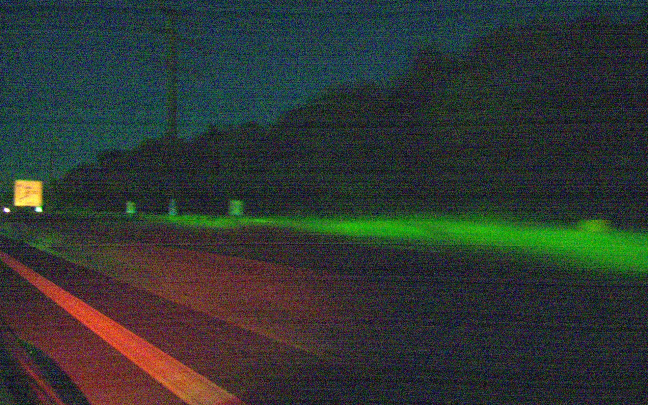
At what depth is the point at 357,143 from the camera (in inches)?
1286

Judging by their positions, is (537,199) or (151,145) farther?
(151,145)

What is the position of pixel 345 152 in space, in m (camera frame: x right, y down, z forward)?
(2.33, -4.17, 29.52)

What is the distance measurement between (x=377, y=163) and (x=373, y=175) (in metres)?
1.11

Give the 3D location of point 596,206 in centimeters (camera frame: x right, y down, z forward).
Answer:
(1583, 28, 1918)

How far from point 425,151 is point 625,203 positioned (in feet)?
39.0

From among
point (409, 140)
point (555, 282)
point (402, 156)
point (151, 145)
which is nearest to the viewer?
point (555, 282)

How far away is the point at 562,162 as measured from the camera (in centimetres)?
2332

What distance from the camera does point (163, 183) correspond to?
51132mm

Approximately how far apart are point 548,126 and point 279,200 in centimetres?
2580

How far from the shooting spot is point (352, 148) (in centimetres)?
2998

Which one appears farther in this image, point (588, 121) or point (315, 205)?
point (315, 205)

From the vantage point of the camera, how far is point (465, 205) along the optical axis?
919 inches

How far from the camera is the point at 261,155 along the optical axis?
3779cm

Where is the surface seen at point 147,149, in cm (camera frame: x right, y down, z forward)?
(-3605, -1068, 7084)

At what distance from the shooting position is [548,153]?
69.5 ft

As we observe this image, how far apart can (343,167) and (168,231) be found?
26.0 meters

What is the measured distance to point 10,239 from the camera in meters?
16.5

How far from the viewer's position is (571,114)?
2563cm

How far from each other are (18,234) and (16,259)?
7.69m

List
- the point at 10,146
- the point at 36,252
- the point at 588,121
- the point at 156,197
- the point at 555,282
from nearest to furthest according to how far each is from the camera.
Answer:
the point at 555,282 < the point at 36,252 < the point at 10,146 < the point at 588,121 < the point at 156,197

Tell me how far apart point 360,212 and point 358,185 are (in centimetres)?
230
